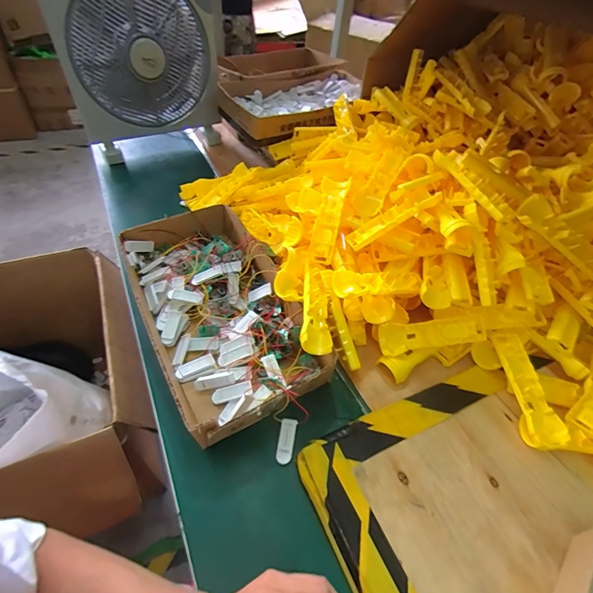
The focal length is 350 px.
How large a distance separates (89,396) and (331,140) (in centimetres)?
86.9

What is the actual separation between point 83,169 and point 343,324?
90.67 inches

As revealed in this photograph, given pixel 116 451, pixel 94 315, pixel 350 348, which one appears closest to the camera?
pixel 350 348

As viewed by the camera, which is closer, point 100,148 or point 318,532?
point 318,532

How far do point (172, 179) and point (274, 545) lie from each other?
857mm

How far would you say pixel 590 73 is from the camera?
720mm

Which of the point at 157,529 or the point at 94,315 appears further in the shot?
the point at 94,315

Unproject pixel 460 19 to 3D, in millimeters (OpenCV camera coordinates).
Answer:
(373, -632, 796)

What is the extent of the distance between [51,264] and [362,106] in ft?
3.13

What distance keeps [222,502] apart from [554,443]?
44.4 cm

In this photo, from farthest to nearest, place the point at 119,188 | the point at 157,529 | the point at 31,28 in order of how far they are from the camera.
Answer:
the point at 31,28 → the point at 157,529 → the point at 119,188

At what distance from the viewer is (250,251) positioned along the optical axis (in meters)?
0.62

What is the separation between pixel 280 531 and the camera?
41.8 centimetres

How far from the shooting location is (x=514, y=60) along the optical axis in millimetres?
846

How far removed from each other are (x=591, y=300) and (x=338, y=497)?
1.550ft

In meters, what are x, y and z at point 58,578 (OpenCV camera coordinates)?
(-0.228, 0.271, 0.335)

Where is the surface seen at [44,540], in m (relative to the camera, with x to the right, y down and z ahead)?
(-0.260, 0.253, 0.361)

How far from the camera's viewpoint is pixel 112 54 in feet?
2.80

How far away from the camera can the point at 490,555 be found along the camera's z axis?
0.40m

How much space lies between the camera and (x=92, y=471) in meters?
0.71

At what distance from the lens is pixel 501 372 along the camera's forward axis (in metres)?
0.57

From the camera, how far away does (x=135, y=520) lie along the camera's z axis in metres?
0.98

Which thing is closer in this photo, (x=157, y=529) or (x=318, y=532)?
(x=318, y=532)
